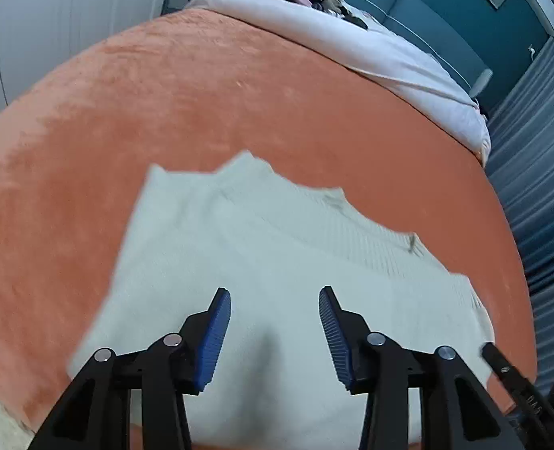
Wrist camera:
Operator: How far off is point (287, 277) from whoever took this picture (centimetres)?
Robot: About 21.8 centimetres.
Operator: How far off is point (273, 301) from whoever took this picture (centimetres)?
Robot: About 20.0 centimetres.
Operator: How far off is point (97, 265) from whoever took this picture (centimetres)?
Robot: About 15.9 centimetres.
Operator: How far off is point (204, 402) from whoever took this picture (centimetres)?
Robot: About 13.5 centimetres.
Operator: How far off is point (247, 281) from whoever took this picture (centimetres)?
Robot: About 20.0 centimetres.
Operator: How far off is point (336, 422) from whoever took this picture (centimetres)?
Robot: About 16.2 centimetres.
